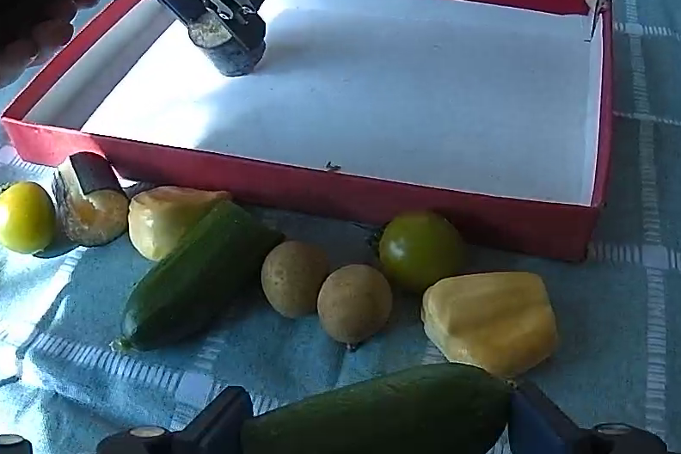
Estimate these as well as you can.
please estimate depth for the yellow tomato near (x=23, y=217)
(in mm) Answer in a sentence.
The estimated depth of the yellow tomato near (x=23, y=217) from the camera is 275 millimetres.
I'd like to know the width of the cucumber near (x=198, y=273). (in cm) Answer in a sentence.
The cucumber near (x=198, y=273) is roughly 3.4 centimetres across.
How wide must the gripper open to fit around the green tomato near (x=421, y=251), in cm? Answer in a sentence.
The width of the green tomato near (x=421, y=251) is 3.4 centimetres.
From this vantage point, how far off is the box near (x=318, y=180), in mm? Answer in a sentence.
The distance from the camera to the box near (x=318, y=180) is 275 millimetres.
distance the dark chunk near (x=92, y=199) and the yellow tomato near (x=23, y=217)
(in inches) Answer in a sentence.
In the real scene, the dark chunk near (x=92, y=199) and the yellow tomato near (x=23, y=217) are separated by 1.6 inches, point to point.
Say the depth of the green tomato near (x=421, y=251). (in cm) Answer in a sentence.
The green tomato near (x=421, y=251) sits 25.2 centimetres from the camera.
